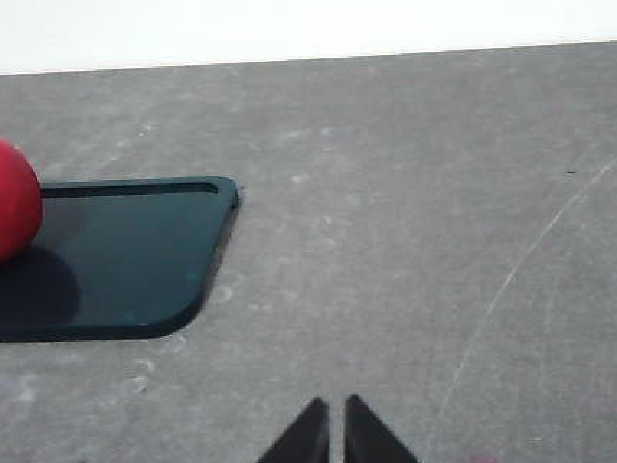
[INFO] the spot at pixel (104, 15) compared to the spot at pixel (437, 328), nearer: The spot at pixel (437, 328).
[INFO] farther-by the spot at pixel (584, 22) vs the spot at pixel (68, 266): 27.0 cm.
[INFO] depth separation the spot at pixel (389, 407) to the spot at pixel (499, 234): 10.5 cm.
